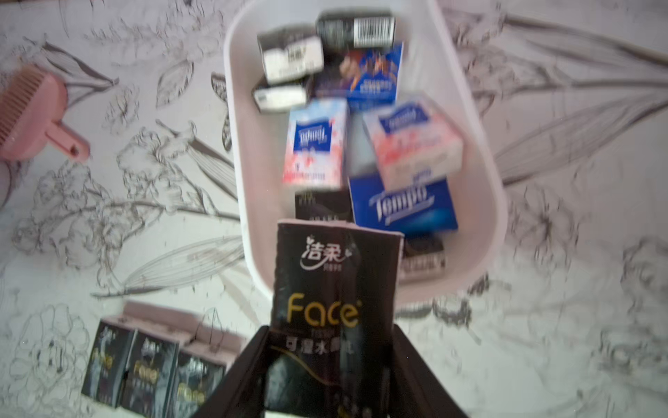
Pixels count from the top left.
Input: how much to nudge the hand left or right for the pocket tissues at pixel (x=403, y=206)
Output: right: 5.5 cm
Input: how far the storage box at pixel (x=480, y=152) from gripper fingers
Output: around 13.5 cm
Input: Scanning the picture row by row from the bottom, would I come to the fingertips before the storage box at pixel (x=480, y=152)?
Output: yes
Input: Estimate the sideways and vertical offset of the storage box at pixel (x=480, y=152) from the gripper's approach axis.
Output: right: 9.4 cm, then up: 5.0 cm
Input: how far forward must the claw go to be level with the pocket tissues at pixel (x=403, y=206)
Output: around 9.5 cm
